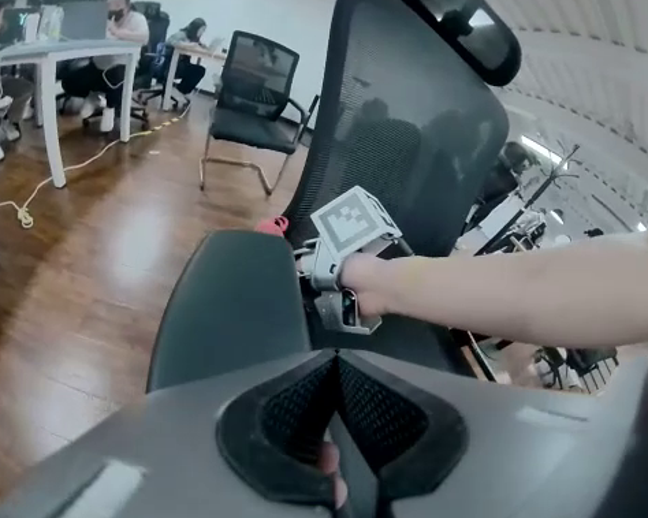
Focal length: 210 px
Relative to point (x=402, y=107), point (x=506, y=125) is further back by 5 cm.
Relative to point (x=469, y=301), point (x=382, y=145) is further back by 11 cm.
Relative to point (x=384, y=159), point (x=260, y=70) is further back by 66 cm.
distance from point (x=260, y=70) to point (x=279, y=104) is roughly 25 cm
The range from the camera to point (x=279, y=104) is 113 cm.
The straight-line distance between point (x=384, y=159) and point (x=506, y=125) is 32 cm.
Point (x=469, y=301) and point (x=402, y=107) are 28 cm apart.
